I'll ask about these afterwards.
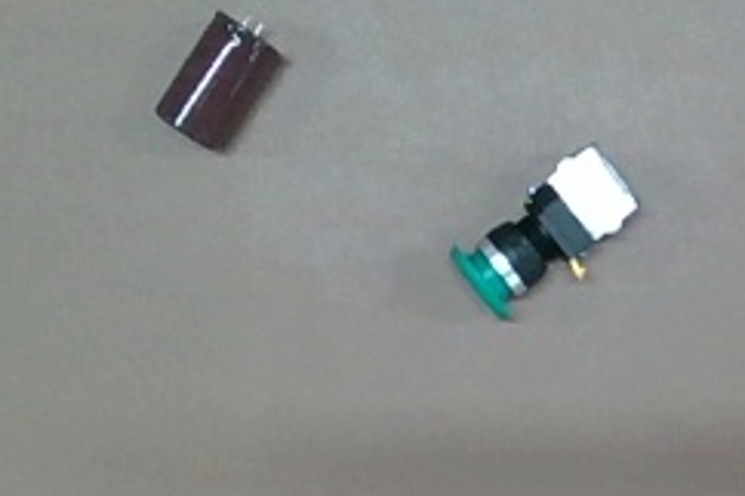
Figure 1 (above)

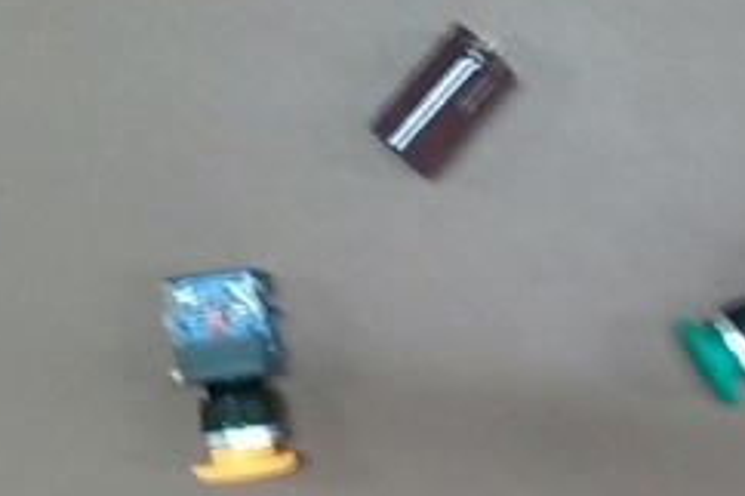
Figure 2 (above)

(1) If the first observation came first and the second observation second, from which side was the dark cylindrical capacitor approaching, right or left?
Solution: left
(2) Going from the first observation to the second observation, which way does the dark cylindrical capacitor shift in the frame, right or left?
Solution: right
